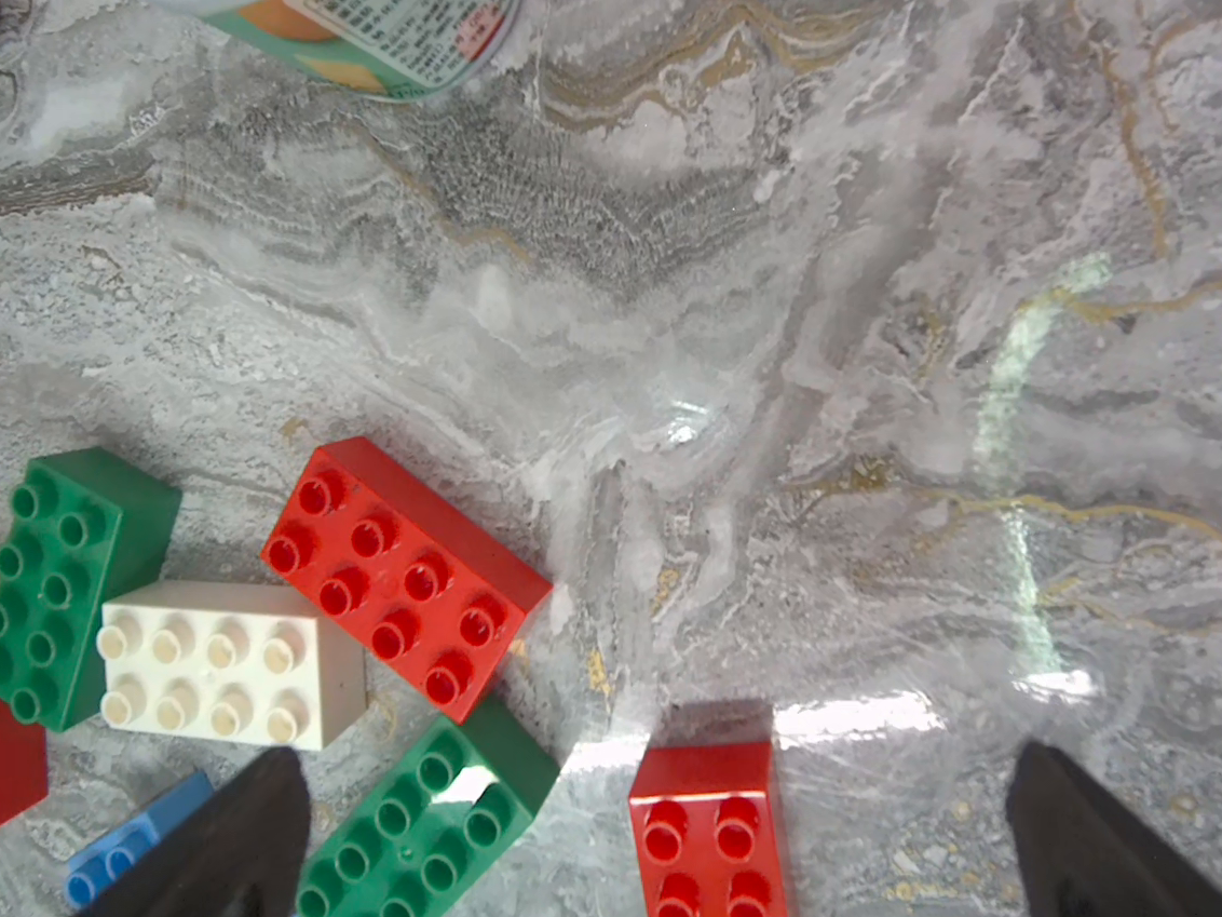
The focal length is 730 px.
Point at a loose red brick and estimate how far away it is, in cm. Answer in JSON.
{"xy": [722, 884], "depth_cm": 16.1}
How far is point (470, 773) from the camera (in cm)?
17.1
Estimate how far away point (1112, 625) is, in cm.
15.9
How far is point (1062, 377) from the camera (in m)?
0.158
